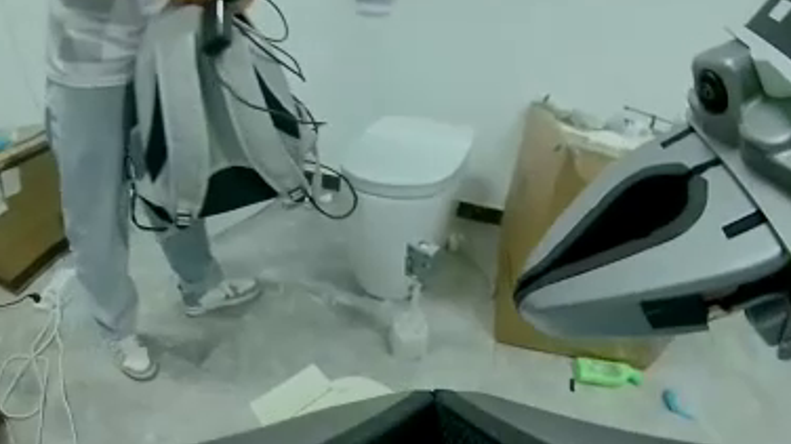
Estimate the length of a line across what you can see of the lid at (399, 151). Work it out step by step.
True size: about 39.5 cm
Opposite edges: (349, 146), (466, 159)
Size in the image = sqrt((466 - 349)^2 + (159 - 146)^2) = 118 px
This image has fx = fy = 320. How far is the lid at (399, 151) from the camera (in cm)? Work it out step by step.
Depth = focal length * true size / size in the image = 320 * 39.5 / 118 = 107.1 cm
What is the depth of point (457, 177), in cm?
106.0
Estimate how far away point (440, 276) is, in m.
1.315
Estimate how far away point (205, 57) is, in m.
0.456
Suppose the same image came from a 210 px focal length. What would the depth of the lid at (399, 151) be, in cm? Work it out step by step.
Depth = focal length * true size / size in the image = 210 * 39.5 / 118 = 70.3 cm
